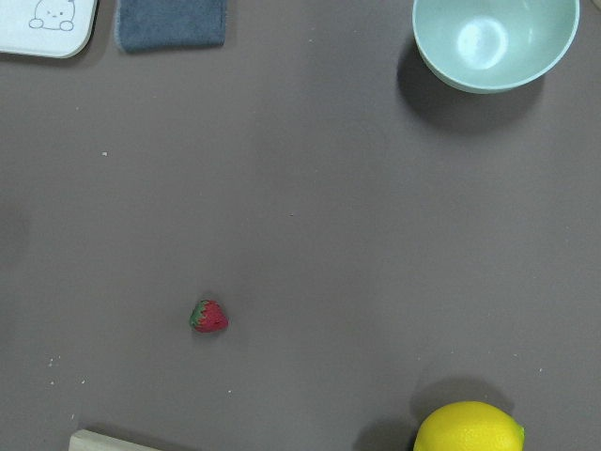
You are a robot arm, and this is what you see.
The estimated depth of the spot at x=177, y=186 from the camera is 465 millimeters.
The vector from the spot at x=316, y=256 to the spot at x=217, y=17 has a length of 275 millimeters.
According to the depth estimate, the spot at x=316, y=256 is 434 millimeters from the camera.
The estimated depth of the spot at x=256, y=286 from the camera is 442 millimeters.
